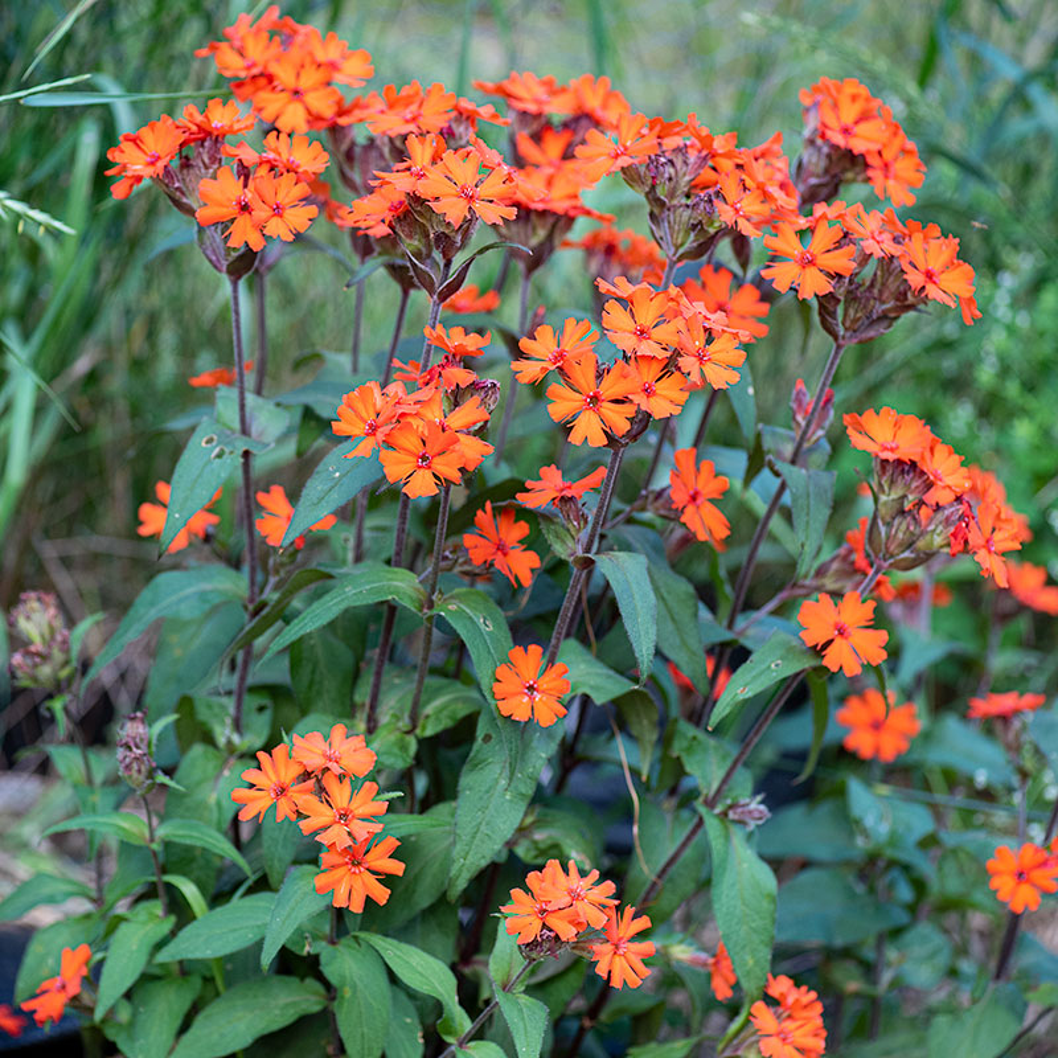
(1) Judging by the image, how wide do you think the unopened bud at (135,753) is?
Solution: about 0.012 m
(2) Edge to edge, how wide is the clump of flowers at (328,811)?
Solution: about 0.062 m
(3) Give an estimate of the distance between the hairy stem at (246,505) and the unopened bud at (135,753).
Solution: about 0.111 m
(4) From the clump of flowers at (328,811), how far is the orange flower at (283,155)?
Solution: about 0.234 m
(5) Compute the real length of the unopened bud at (135,753).
Solution: about 0.029 m
(6) Okay, and how long is the orange flower at (283,155)?
Solution: about 0.039 m
